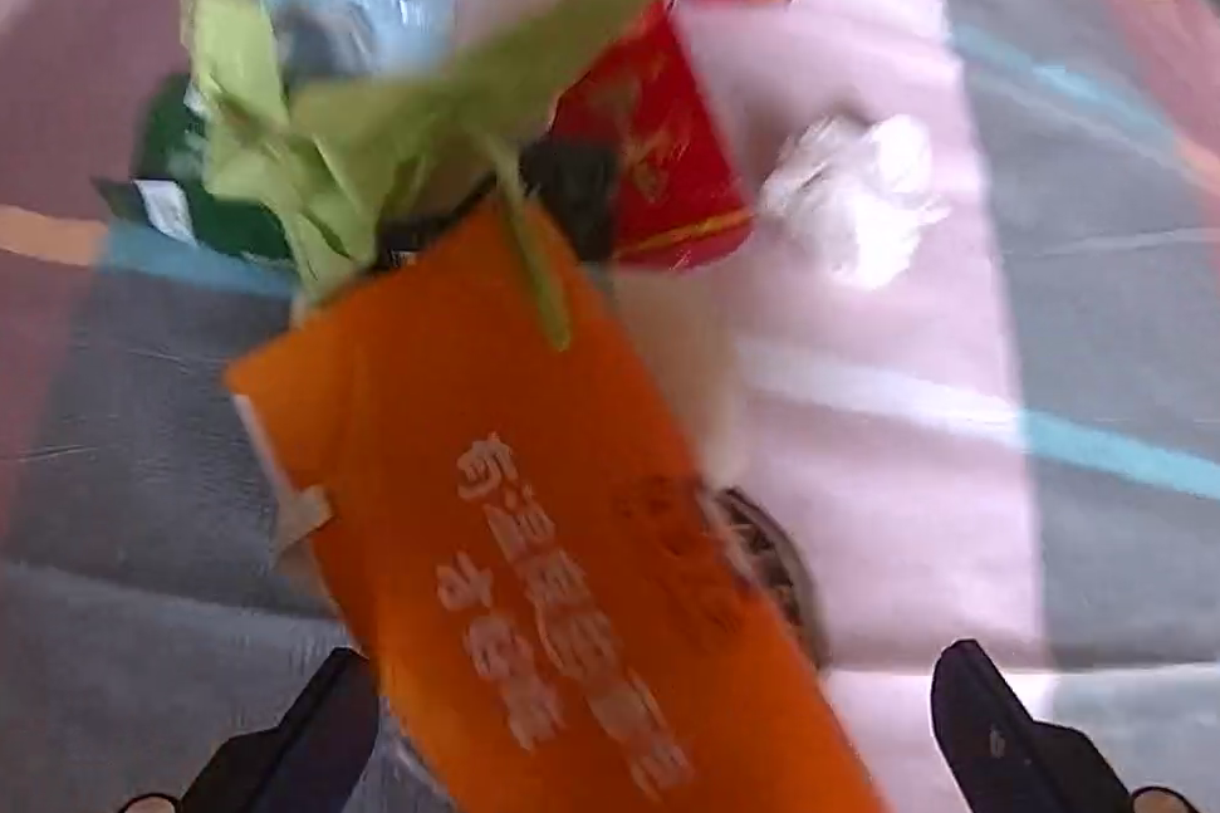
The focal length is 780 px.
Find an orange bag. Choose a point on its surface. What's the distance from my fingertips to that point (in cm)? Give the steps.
Where the fingertips would meet: at (668, 660), depth: about 12.9 cm
Orange bag: at (547, 637), depth: about 11.6 cm
Forward = object depth - fingertip depth = 11.6 - 12.9 = -1.3 cm
Right of the fingertips: about -1.9 cm
Down from the fingertips: about -0.7 cm
Total distance = sqrt(forward^2 + right^2 + down^2) = sqrt((-1.3)^2 + (-1.9)^2 + (-0.7)^2) = 2.4 cm
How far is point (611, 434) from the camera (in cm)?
12.3
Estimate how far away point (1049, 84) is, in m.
0.31
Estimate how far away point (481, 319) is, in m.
0.12
